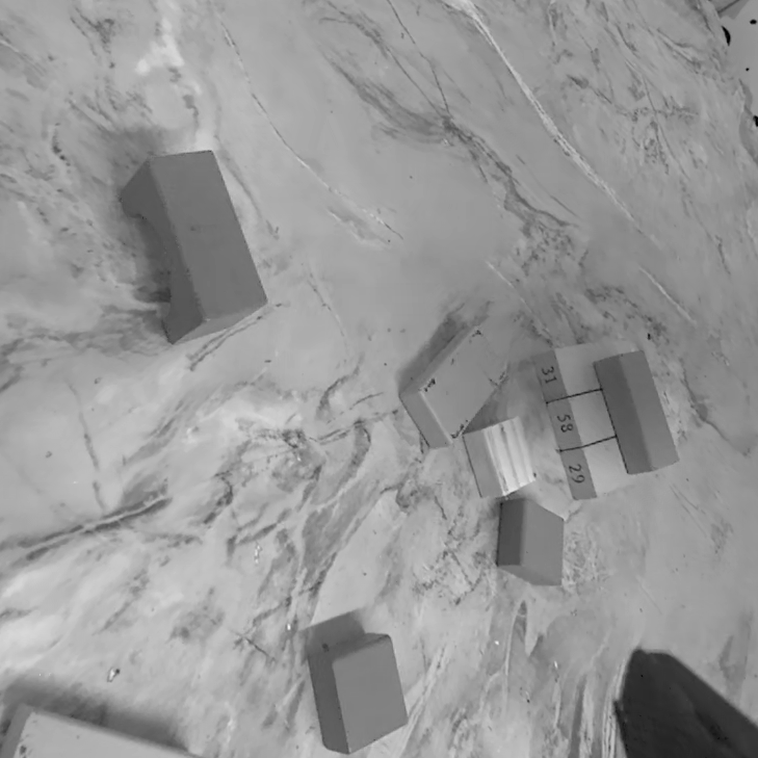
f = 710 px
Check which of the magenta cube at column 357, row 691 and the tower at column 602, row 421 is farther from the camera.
the tower
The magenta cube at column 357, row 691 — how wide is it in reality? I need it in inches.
1.3 inches
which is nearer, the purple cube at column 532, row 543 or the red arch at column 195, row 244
the red arch
